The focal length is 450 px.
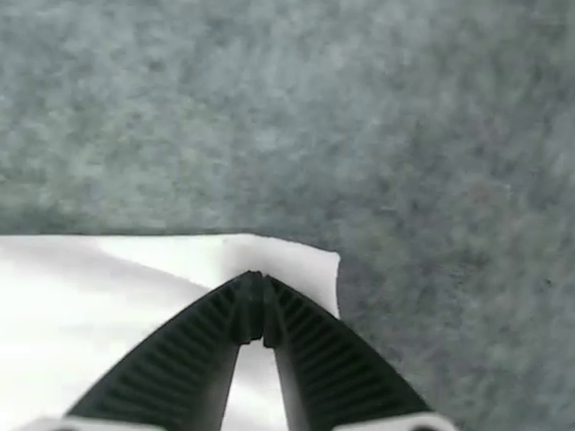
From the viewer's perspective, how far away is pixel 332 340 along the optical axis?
3.97 inches

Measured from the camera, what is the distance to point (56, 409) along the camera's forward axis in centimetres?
12.6

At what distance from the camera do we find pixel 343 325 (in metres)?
0.105

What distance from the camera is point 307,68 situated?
11.0 centimetres

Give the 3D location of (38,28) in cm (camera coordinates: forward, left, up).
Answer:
(10.6, 5.8, 4.3)

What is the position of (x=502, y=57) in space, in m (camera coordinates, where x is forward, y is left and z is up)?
(0.111, -0.053, 0.039)

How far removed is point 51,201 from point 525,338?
134 millimetres

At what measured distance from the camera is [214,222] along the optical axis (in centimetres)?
11.7

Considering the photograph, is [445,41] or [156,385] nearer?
[156,385]

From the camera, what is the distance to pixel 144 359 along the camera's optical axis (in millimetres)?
93

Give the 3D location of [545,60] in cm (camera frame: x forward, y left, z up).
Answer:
(11.2, -6.5, 3.9)

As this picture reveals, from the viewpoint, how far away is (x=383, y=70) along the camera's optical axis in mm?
111

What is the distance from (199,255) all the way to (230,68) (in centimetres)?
4.8

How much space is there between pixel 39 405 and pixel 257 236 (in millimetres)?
76

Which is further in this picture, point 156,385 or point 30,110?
point 30,110

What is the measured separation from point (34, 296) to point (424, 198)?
105 millimetres

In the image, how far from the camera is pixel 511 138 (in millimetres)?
115

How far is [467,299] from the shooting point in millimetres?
124

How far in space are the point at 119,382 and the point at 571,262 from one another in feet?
0.389

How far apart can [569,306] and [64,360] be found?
0.141 meters
